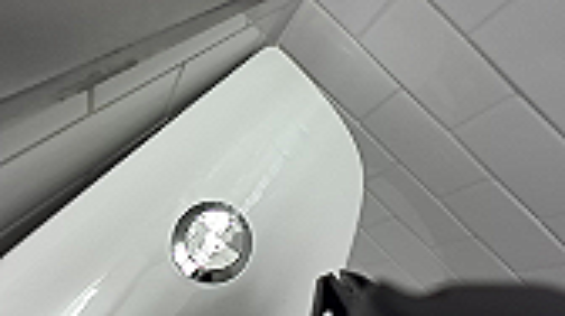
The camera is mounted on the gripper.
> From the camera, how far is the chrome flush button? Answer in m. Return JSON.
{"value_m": 0.221}
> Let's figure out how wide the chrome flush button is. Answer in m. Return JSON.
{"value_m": 0.057}
